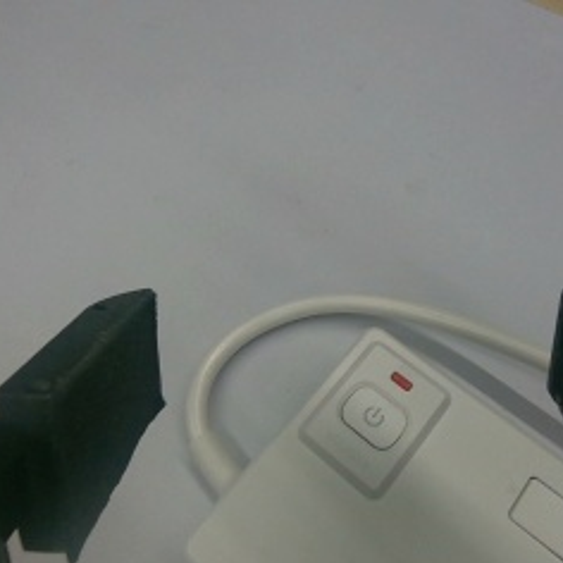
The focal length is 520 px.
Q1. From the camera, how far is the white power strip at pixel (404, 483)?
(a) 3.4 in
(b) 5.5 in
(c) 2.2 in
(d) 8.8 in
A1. b

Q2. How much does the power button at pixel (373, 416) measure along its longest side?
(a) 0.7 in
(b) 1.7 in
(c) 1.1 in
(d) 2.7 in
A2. a

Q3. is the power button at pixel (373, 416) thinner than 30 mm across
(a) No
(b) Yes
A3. b

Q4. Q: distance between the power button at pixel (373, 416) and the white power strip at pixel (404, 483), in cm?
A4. 1.9 cm.

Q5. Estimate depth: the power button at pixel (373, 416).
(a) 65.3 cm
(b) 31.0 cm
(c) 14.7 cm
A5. c

